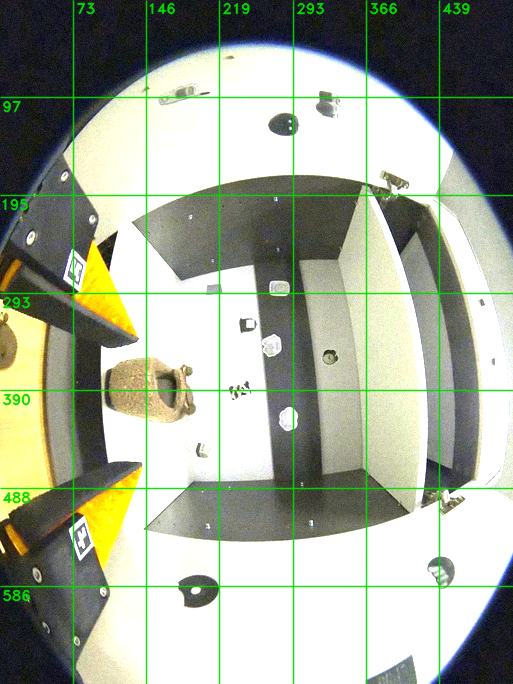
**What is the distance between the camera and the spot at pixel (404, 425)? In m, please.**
0.29

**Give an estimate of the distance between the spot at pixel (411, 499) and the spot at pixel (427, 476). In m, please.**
0.11

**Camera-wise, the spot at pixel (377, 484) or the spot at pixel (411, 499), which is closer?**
spot at pixel (411, 499)

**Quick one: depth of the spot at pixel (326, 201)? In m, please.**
0.37

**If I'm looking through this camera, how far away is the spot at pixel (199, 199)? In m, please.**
0.35

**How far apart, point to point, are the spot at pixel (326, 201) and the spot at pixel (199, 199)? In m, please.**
0.25

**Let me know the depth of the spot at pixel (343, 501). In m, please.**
0.32

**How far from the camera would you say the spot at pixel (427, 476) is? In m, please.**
0.28

